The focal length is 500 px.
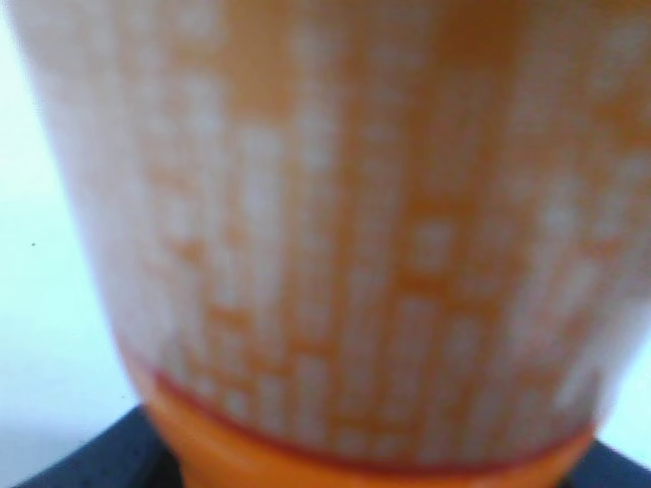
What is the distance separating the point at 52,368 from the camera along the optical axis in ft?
0.653

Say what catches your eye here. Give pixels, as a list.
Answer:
- bottle (337,234)

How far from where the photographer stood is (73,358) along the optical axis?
20.0 centimetres

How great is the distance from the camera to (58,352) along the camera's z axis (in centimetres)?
20.0
